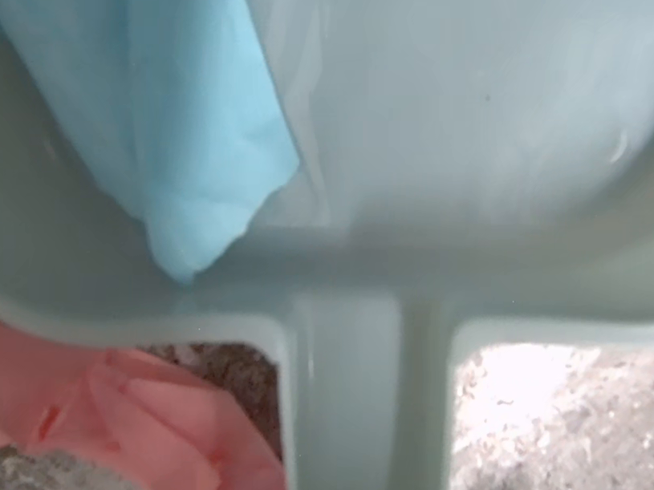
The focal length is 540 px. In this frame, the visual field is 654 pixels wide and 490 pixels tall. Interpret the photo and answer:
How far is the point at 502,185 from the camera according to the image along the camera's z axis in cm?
8.5

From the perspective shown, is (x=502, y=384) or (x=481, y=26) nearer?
(x=481, y=26)

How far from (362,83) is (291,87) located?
0.44 inches

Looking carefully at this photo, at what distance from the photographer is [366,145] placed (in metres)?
0.086

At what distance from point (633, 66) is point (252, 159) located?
60mm

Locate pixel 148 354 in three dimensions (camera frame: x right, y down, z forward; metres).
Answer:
(-0.034, 0.020, 0.108)

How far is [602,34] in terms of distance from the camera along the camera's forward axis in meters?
0.078

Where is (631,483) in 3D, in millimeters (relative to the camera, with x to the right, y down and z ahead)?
(63, 46, 104)

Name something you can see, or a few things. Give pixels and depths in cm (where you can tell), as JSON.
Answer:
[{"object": "pale blue dustpan", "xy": [493, 21], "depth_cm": 8.0}, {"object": "light blue paper scrap", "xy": [152, 21]}]

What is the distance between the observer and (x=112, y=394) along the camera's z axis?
10.3 centimetres

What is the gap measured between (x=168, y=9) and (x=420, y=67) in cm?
3.8

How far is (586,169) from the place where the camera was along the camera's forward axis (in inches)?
3.26

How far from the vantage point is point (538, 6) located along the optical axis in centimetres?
7.8

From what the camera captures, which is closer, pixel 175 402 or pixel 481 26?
pixel 481 26

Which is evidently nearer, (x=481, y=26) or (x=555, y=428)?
(x=481, y=26)

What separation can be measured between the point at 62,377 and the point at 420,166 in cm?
7.7

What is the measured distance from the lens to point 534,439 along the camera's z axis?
0.341ft

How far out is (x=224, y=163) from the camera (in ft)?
0.277
